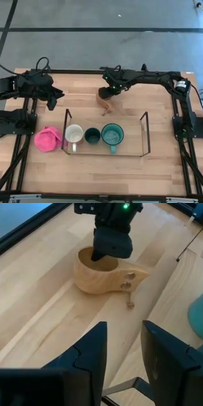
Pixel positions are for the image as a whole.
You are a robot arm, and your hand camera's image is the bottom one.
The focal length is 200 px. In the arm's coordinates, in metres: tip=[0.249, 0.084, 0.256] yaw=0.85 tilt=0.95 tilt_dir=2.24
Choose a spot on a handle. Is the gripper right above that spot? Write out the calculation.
Handle: pixel (130, 279)
Going straight down, the gripper lands at: (73, 395)
Error right in the image ≈ 0.096 m
Error up in the image ≈ 0.217 m
Image right, in the arm's axes = (cos(yaw), sin(yaw)) = (cos(0.85), sin(0.85)) = (0.660, 0.751)
Image up, in the arm's axes = (-sin(yaw), cos(yaw)) = (-0.751, 0.660)
Move = error right × image right + error up × image up = 0.096 × (0.660, 0.751) + 0.217 × (-0.751, 0.660) = (-0.100, 0.215) m
New position = tip + move = (0.249, 0.084) + (-0.100, 0.215) = (0.149, 0.299) m
Distance to move = √((-0.100)² + 0.215²) = 0.237 m
Lined up (within 0.02 m)? 0.237 ≥ 0.02, so no
